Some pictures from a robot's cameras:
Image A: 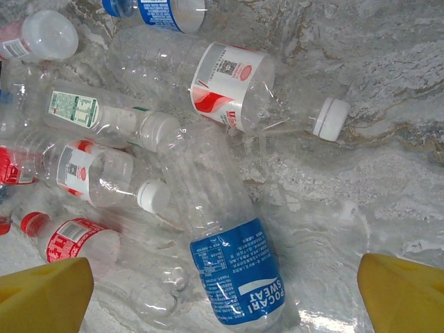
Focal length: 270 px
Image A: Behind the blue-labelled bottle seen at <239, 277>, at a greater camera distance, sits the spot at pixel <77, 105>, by 83 mm.
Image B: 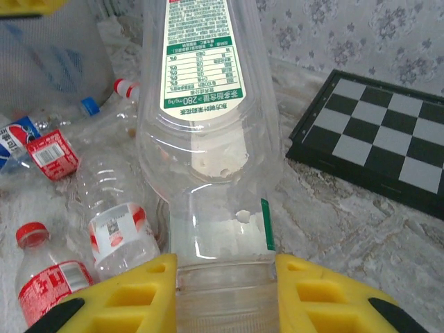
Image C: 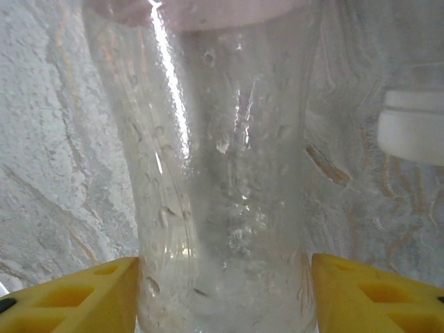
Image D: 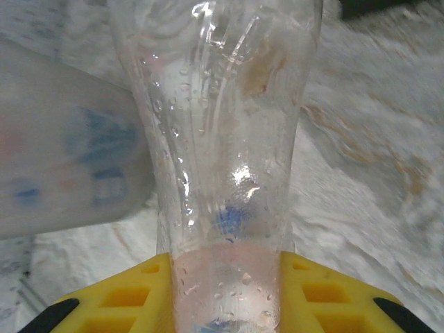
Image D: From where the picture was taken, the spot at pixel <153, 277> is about 74 mm away.
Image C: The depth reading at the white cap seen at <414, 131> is 70 mm.
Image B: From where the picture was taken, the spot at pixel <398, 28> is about 418 mm away.
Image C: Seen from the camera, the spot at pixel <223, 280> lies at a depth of 93 mm.
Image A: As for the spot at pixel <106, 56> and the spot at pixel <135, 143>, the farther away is the spot at pixel <106, 56>.
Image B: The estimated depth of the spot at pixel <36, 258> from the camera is 294 mm.
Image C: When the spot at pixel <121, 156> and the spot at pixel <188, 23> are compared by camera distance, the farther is the spot at pixel <121, 156>.
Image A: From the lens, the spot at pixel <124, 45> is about 328 mm away.
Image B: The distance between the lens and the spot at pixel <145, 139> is 103 mm.
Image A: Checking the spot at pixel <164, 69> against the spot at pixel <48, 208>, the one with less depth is the spot at pixel <164, 69>.
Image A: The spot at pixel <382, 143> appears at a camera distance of 220 mm.
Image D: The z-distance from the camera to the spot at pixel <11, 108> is 268 mm.
